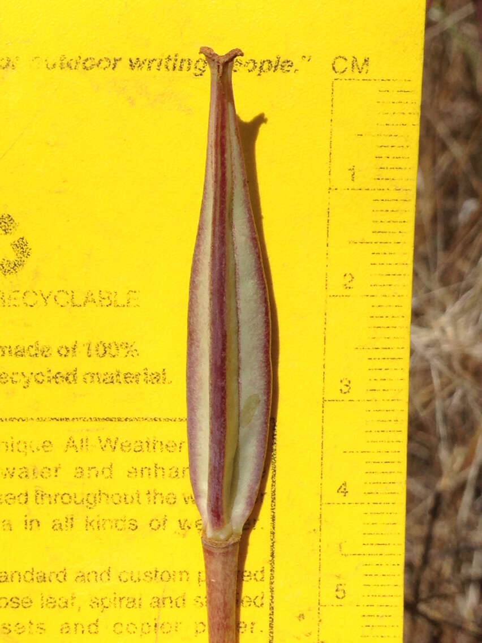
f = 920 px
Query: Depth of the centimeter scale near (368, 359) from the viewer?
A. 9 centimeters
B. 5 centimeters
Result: A.
